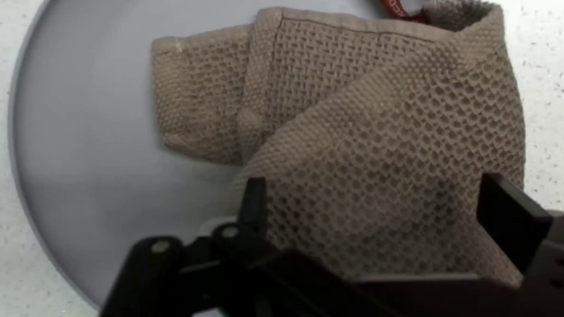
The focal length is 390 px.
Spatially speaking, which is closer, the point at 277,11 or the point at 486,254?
the point at 486,254

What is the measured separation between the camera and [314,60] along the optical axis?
0.191m

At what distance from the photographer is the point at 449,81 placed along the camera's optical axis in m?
0.159

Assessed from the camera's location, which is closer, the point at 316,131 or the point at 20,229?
the point at 316,131

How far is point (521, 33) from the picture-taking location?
8.65 inches

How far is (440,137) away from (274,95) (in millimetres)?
84

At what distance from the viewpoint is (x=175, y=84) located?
219 mm

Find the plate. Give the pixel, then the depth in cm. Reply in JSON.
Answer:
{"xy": [85, 91], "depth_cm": 23.2}

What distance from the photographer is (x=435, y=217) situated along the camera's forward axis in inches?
6.39

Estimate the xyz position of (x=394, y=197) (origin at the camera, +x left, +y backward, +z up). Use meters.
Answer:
(-0.046, -0.160, -0.016)

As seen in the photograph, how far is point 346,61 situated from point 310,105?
0.090ft

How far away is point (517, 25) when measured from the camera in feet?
0.718

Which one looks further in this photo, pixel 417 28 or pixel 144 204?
pixel 144 204

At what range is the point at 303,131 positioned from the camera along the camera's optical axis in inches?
6.62

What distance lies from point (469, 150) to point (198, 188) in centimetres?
15.3

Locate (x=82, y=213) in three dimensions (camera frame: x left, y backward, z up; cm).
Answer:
(12.0, -24.4, -3.3)

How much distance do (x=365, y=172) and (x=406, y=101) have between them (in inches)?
1.33

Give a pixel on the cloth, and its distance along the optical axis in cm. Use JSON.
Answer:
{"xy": [382, 134], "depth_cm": 15.9}

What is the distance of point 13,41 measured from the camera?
23.3 centimetres
